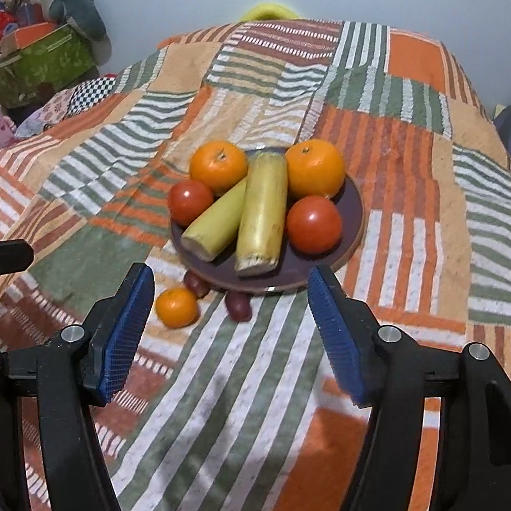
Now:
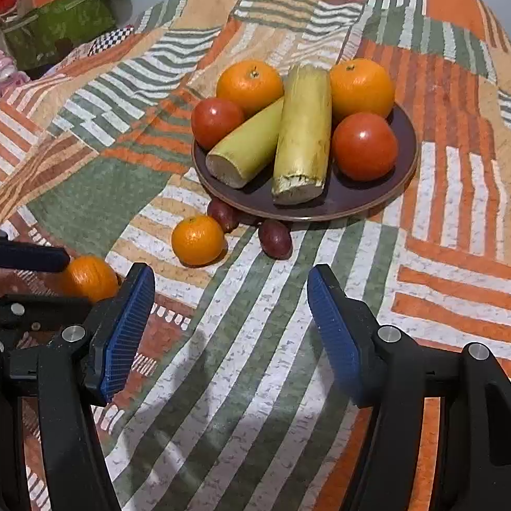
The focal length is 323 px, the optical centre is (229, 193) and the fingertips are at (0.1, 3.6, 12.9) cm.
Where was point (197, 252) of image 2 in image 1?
[176, 316]
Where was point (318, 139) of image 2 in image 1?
[273, 223]
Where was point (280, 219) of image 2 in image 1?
[241, 290]
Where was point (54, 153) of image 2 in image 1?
[48, 220]
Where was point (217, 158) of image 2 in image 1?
[190, 239]
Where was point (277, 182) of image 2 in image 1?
[238, 260]
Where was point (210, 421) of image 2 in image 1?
[191, 446]
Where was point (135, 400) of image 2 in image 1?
[133, 431]
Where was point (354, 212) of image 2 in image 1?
[302, 283]
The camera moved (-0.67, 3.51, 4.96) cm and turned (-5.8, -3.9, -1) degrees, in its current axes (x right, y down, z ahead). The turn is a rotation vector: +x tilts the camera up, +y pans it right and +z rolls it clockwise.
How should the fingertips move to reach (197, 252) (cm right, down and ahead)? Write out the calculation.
Same point in image 1: (176, 316)
Lens distortion: too large to triangulate
Depth ≈ 19.3 cm
Right of the camera = (x - centre x) * depth / focal length = (197 - 229) * 19.3 / 323 = -1.9 cm
Down from the camera = (y - centre y) * depth / focal length = (252 - 193) * 19.3 / 323 = 3.5 cm
Offset = (right, down, depth) - fingertips = (-1.9, 3.5, 19.3) - (0.1, 3.6, 12.9) = (-2.0, -0.1, 6.4) cm
Between the fingers? no
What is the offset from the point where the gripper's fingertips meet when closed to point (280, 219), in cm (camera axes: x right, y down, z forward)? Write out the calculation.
Same point in image 1: (241, 290)
Lens distortion: too large to triangulate
Depth ≈ 20.5 cm
Right of the camera = (x - centre x) * depth / focal length = (280 - 229) * 20.5 / 323 = 3.2 cm
Down from the camera = (y - centre y) * depth / focal length = (219 - 193) * 20.5 / 323 = 1.7 cm
Offset = (right, down, depth) - fingertips = (3.2, 1.7, 20.5) - (0.1, 3.6, 12.9) = (3.1, -1.9, 7.6) cm
Between the fingers? no
